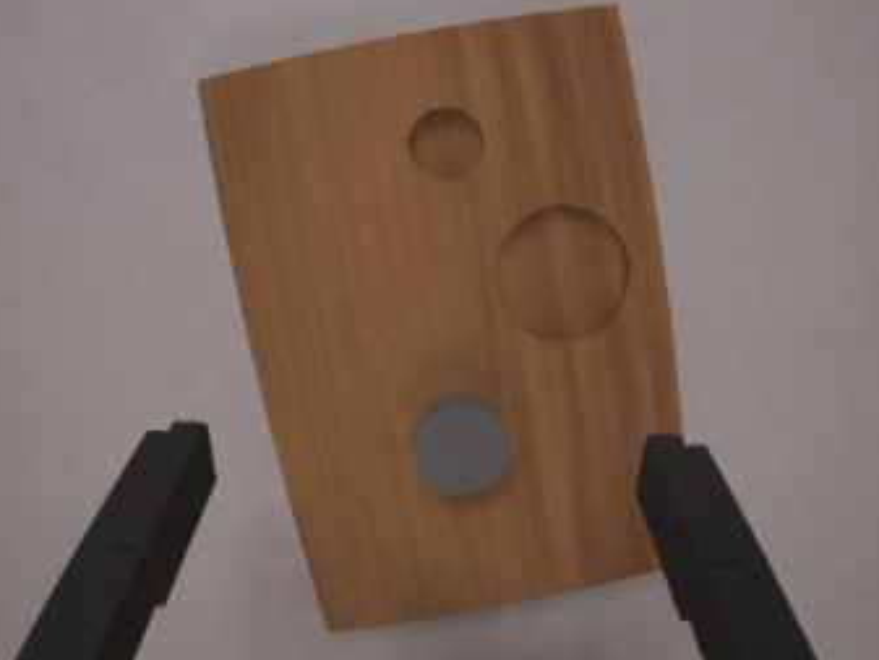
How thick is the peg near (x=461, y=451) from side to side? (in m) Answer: 0.021
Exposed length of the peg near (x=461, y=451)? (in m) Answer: 0.009
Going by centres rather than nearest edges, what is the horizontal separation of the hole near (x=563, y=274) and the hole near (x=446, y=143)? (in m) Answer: 0.038
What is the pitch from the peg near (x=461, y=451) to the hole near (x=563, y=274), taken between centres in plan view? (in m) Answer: 0.043
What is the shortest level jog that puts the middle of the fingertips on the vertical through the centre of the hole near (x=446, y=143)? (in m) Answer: 0.055
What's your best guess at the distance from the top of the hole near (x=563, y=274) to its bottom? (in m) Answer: 0.004
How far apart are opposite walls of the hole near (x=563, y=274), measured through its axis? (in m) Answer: 0.031
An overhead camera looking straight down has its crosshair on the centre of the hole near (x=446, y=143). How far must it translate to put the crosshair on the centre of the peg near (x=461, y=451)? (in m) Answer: 0.065
